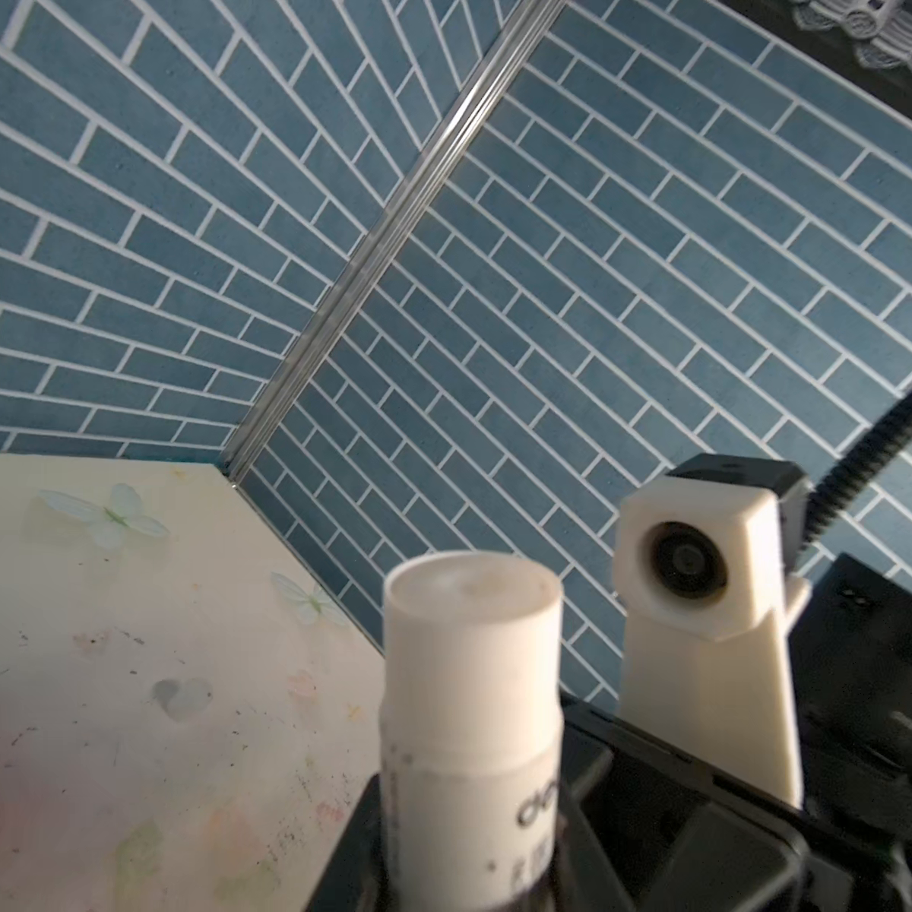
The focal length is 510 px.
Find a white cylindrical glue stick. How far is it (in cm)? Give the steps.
Position in the image: (463, 821)
Endpoints: (381, 732), (562, 732)
Apparent span = 562 - 381 = 181 px
Actual span: about 2.3 cm
Distance = focal length * actual span / apparent span = 510 * 2.3 / 181 = 6.5 cm
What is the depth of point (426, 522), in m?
0.72
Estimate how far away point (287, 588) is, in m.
0.65
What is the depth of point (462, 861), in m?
0.06
